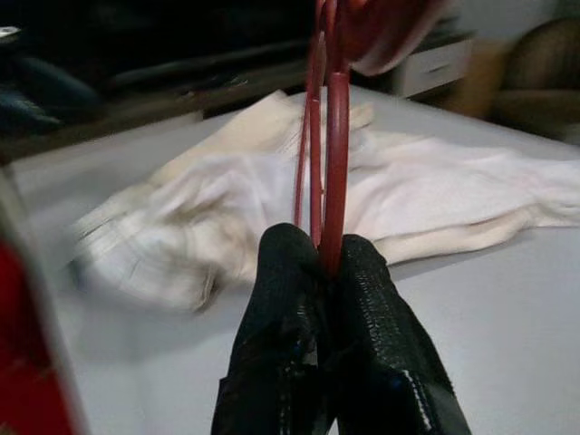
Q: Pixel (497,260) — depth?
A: 33.1 centimetres
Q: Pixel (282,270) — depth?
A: 7.2 centimetres
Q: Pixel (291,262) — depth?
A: 7.3 centimetres
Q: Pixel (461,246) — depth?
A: 34.5 centimetres
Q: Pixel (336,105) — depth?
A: 7.4 centimetres
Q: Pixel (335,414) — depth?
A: 6.3 centimetres
